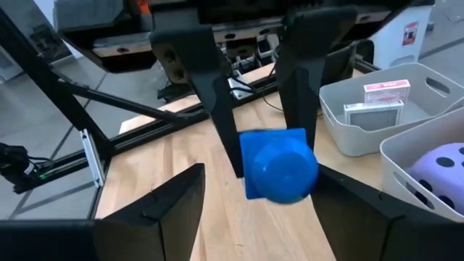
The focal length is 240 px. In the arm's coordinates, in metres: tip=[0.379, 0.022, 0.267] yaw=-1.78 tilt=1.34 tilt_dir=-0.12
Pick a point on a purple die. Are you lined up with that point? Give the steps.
Purple die: at (438, 170)
Where the gripper would land if lowered straight down: (255, 172)
Offset right in the picture ≈ 0.177 m
Offset up in the picture ≈ 0.118 m
Picture right, in the arm's axes = (cos(yaw), sin(yaw)) = (cos(-1.78), sin(-1.78)) = (-0.208, -0.978)
Picture up, in the arm's axes = (-sin(yaw), cos(yaw)) = (0.978, -0.208)
Move = offset right · picture right + offset up · picture up = 0.177 · (-0.208, -0.978) + 0.118 · (0.978, -0.208) = (0.079, -0.198) m
Goal = tip + move = (0.379, 0.022) + (0.079, -0.198) = (0.458, -0.176) m
Length of the move = √(0.079² + (-0.198)²) = 0.213 m
Lined up (within 0.02 m)? 0.213 ≥ 0.02, so no
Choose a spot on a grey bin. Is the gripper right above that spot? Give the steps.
Grey bin: at (357, 141)
Where the gripper would land if lowered straight down: (255, 172)
Offset right in the picture ≈ 0.132 m
Offset up in the picture ≈ 0.234 m
Picture right, in the arm's axes = (cos(yaw), sin(yaw)) = (cos(-1.78), sin(-1.78)) = (-0.208, -0.978)
Picture up, in the arm's axes = (-sin(yaw), cos(yaw)) = (0.978, -0.208)
Move = offset right · picture right + offset up · picture up = 0.132 · (-0.208, -0.978) + 0.234 · (0.978, -0.208) = (0.201, -0.178) m
Goal = tip + move = (0.379, 0.022) + (0.201, -0.178) = (0.580, -0.156) m
Length of the move = √(0.201² + (-0.178)²) = 0.268 m
Lined up (within 0.02 m)? 0.268 ≥ 0.02, so no
